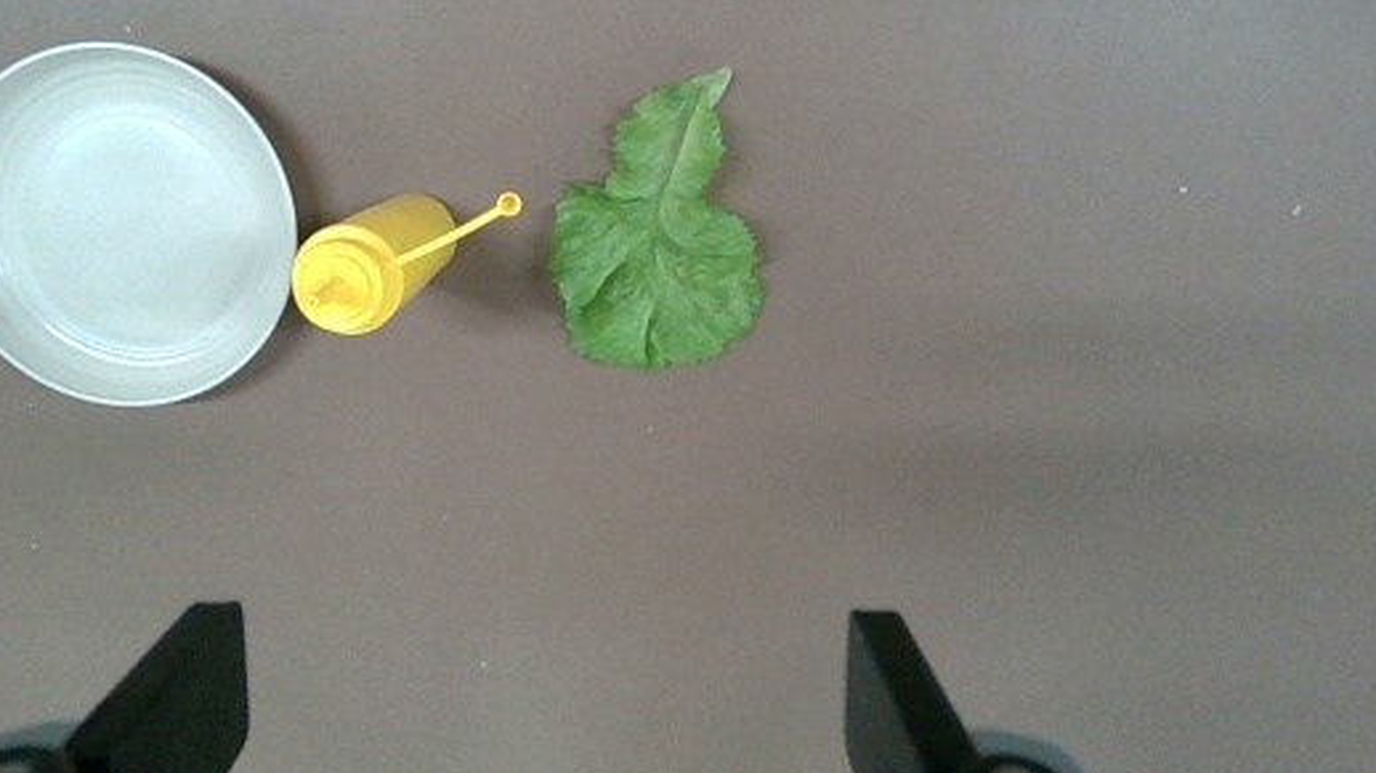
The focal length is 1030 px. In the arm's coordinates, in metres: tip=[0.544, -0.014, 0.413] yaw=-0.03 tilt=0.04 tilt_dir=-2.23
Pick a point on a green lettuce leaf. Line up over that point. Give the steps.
Green lettuce leaf: at (654, 266)
Going straight down, the gripper lands at: (613, 260)
Error right in the picture ≈ 0.022 m
Error up in the picture ≈ -0.003 m
Picture right, in the arm's axes = (cos(yaw), sin(yaw)) = (cos(-0.03), sin(-0.03)) = (1.000, -0.030)
Picture up, in the arm's axes = (-sin(yaw), cos(yaw)) = (0.030, 1.000)
Move = error right * picture right + error up * picture up = 0.022 * (1.000, -0.030) + (-0.003) * (0.030, 1.000) = (0.022, -0.004) m
Target = tip + move = (0.544, -0.014) + (0.022, -0.004) = (0.566, -0.018) m
Distance to move = sqrt(0.022^2 + (-0.004)^2) = 0.022 m
Lined up before the move (within 0.02 m)? 0.022 >= 0.02, so no
